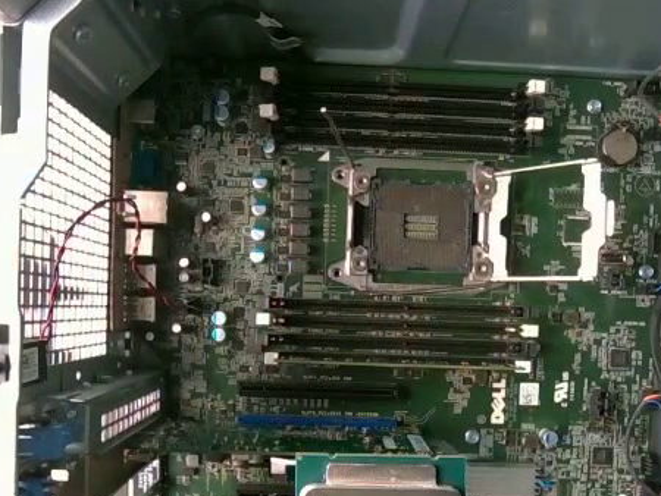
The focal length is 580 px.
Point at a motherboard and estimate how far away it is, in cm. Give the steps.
Position in the image: (409, 261)
Edge pixels: (135, 319), (645, 321)
Span in pixels = √((645 - 135)² + (321 - 319)²) = 510 px
True span ≈ 29.4 cm
Depth = focal length × true span / span in pixels = 580 × 29.4 / 510 = 33.4 cm
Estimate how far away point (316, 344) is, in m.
0.336
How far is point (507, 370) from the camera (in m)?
0.326
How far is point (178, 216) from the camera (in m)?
0.333
